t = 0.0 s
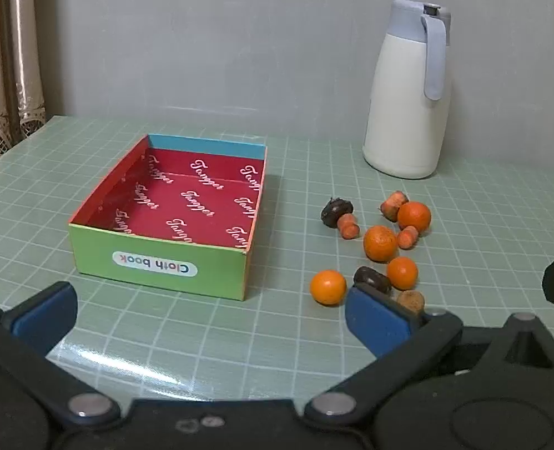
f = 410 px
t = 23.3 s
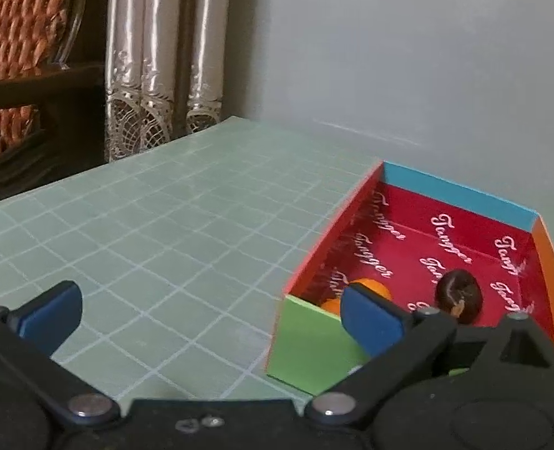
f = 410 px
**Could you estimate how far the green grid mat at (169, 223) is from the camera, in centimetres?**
33.9 centimetres

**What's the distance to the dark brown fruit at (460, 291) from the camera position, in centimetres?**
26.8 centimetres

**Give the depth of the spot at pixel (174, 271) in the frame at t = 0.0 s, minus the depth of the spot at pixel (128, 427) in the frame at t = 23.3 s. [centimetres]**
29.9 centimetres

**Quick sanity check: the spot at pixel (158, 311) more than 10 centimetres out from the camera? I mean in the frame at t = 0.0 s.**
yes

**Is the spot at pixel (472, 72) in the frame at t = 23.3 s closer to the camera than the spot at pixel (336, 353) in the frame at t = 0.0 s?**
no

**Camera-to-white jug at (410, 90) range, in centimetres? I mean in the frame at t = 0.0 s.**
54.6 centimetres

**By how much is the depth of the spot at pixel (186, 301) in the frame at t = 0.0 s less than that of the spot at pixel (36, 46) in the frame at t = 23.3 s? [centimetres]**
27.2 centimetres

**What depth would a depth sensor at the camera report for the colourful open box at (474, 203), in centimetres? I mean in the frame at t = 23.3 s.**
35.4 centimetres

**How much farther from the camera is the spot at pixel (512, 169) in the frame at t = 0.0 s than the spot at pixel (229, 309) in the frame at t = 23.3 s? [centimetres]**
44.6 centimetres

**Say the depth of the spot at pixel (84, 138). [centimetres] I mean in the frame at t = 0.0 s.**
64.7 centimetres

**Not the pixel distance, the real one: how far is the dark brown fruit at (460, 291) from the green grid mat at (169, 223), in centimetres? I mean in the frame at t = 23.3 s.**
23.5 centimetres

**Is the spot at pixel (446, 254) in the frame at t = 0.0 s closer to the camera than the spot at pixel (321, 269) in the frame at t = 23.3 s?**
no

